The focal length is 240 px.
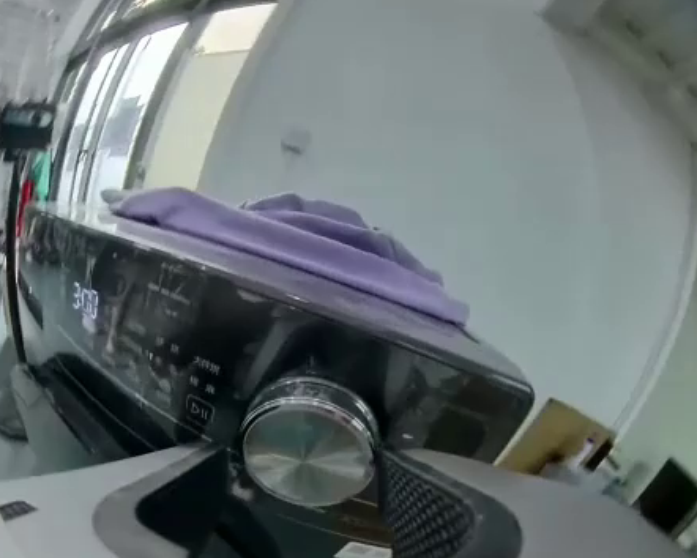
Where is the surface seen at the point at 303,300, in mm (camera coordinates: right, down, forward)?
(-19, 9, 98)

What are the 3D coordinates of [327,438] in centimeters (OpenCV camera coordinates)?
(-0.6, 6.1, 7.8)

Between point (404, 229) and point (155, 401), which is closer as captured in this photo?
point (155, 401)

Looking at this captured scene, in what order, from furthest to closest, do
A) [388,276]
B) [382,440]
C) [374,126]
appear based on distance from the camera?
[374,126] → [388,276] → [382,440]

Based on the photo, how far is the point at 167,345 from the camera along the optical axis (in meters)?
0.097

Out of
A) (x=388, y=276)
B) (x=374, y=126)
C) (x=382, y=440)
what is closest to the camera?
(x=382, y=440)

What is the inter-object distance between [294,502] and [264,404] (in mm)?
61

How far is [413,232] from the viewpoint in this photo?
32.46 inches

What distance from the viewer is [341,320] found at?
0.097 metres

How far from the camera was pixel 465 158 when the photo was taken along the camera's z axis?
2.588 feet

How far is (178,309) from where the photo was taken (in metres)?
0.097

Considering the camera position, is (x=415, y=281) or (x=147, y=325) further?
(x=415, y=281)

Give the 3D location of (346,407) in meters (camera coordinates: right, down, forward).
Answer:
(0.000, 0.049, 0.084)

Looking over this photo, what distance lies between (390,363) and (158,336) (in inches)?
4.63

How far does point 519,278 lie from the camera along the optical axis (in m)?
0.792

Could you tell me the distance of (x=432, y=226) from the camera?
0.816 meters

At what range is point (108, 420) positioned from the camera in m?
0.098

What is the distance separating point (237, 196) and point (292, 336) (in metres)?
0.952

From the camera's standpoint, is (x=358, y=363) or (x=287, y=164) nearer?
(x=358, y=363)

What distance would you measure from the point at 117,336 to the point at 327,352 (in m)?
0.130

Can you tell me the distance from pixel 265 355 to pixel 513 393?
11.7cm

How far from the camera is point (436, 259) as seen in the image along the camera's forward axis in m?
0.822

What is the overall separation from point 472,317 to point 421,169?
1.746 ft
